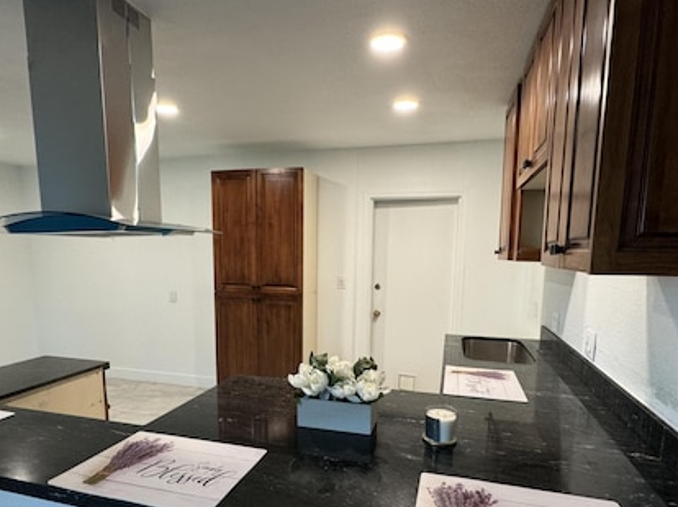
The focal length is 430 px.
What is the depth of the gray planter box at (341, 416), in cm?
132.6
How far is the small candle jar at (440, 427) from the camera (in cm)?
123.9
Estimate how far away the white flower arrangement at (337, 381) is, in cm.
133.6
